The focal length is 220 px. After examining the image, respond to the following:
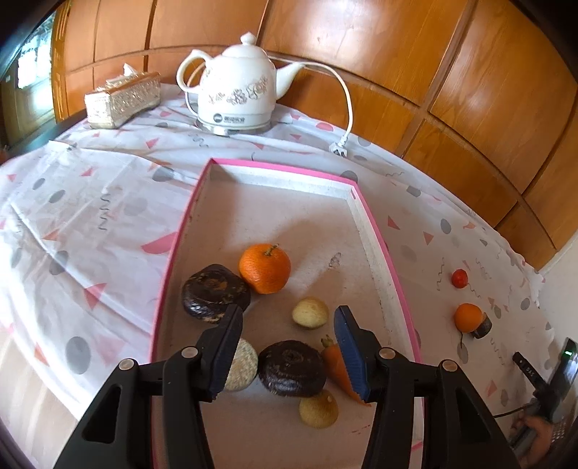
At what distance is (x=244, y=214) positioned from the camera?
226 millimetres

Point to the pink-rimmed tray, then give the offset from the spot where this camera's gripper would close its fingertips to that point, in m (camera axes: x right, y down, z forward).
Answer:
(181, 231), offset (-0.085, -0.051, 0.034)

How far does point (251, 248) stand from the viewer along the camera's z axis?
16.2 centimetres

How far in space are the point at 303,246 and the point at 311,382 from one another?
133mm

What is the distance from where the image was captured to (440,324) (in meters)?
0.21

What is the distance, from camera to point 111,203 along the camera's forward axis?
19.6 cm

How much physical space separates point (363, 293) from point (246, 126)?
33.2 cm

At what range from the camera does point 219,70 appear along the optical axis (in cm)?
26.4

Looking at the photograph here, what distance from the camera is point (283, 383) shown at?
0.367 feet

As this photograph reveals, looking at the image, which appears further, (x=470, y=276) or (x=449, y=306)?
(x=470, y=276)

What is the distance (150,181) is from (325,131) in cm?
35.1

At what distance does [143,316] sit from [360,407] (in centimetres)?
18.0

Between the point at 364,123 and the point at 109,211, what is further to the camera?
the point at 364,123

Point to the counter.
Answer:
[90, 202]

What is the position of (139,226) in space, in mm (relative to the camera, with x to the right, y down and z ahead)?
(-150, -25, 189)

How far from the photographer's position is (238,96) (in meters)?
0.29

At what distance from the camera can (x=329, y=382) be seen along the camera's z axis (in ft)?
0.46

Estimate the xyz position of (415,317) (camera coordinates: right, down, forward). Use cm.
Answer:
(13.9, 7.2, 20.4)

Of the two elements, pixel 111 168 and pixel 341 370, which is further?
pixel 111 168
